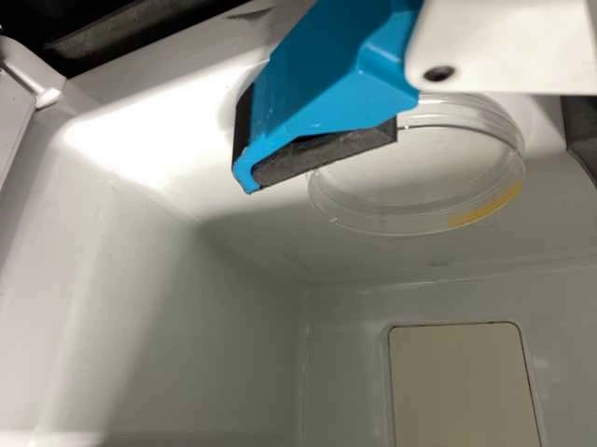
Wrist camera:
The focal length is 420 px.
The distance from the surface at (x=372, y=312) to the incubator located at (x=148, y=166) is 235 mm.
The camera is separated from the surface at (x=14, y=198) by 184 mm.
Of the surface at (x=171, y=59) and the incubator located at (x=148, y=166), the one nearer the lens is the surface at (x=171, y=59).
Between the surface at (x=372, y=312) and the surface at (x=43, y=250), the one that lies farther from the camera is the surface at (x=372, y=312).
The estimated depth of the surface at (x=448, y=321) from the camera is 344 mm.
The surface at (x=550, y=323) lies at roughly 310 mm from the camera.
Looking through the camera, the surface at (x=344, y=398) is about 357 mm away.
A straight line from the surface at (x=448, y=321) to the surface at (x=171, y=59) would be 282 mm long.
